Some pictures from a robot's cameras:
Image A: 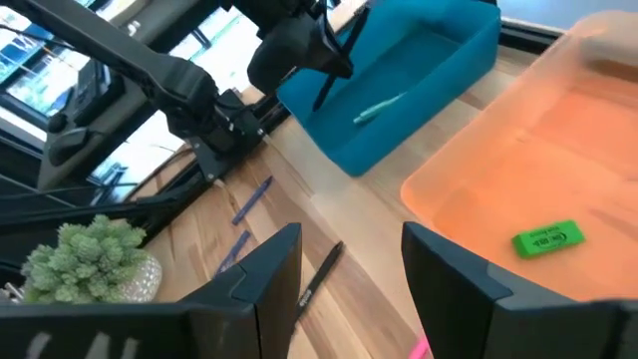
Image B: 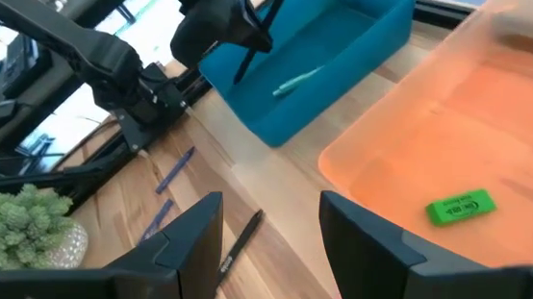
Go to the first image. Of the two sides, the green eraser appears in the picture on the right.
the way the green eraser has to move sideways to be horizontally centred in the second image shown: left.
